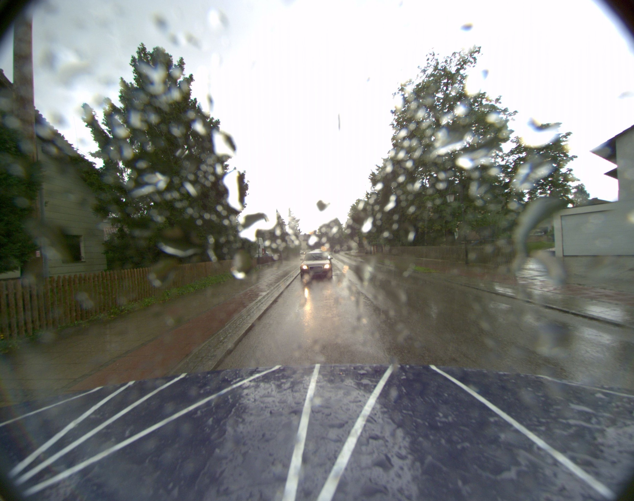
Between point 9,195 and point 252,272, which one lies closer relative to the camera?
point 9,195

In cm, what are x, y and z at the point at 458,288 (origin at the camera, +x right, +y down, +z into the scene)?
(514, 130, 813)

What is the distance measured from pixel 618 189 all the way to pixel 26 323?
87.0 ft

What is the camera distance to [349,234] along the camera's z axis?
50850mm

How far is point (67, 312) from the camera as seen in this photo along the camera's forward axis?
442 cm

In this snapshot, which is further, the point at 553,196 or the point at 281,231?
the point at 281,231

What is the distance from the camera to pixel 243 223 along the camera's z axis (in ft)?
52.7

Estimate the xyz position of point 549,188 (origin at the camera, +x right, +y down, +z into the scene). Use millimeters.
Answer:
(15014, -4146, 14428)

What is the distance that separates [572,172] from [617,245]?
767 centimetres

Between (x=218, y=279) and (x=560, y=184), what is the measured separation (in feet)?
76.8

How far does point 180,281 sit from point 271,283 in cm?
386

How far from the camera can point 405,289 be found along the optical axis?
26.9ft

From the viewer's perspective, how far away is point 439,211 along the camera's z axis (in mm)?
16444

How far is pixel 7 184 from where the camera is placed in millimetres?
3467

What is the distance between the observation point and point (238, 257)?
1502 cm

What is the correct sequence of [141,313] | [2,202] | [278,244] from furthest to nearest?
1. [278,244]
2. [141,313]
3. [2,202]

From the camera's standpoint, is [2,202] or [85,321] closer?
[2,202]

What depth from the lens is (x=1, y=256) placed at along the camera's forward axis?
3.68m

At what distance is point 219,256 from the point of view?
13.4m

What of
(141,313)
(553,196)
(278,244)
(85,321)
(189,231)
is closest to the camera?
(85,321)

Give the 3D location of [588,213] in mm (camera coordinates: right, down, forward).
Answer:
(13663, -1979, 11256)

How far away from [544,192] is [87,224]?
25.3m

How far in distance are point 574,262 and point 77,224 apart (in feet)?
78.9
